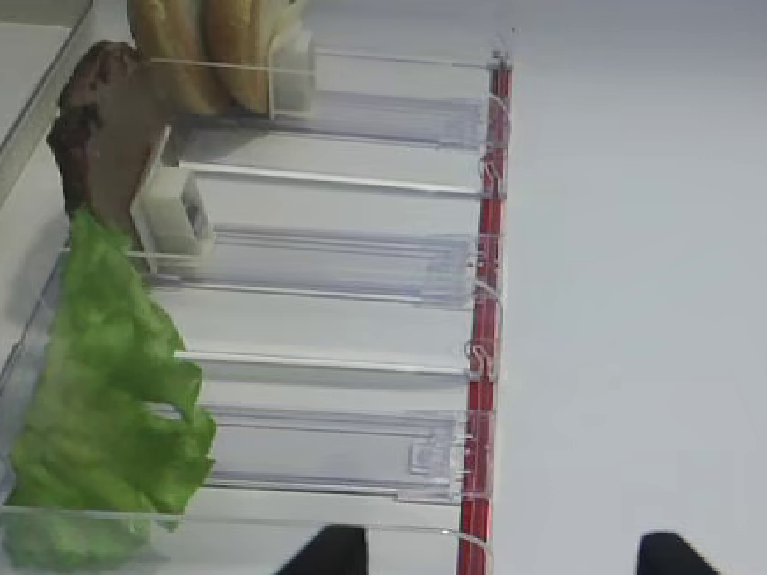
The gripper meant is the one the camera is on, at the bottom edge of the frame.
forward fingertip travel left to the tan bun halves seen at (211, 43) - 324 millimeters.
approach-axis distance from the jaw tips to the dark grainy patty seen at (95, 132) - 219 millimeters.
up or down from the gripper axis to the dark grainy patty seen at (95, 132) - Up.
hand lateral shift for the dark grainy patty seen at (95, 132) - Left 147 millimeters.
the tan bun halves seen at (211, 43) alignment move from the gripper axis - Left 135 millimeters; up 72 millimeters.
